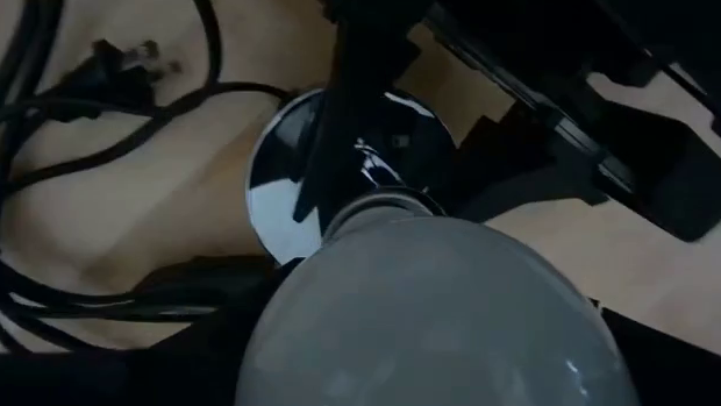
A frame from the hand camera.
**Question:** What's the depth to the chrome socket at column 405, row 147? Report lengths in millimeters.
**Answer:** 150

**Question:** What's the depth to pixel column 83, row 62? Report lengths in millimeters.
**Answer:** 145

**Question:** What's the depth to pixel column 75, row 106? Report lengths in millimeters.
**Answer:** 145

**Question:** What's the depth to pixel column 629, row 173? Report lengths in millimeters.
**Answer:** 117

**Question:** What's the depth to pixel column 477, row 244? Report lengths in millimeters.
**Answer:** 65

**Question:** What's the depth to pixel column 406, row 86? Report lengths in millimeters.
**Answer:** 171

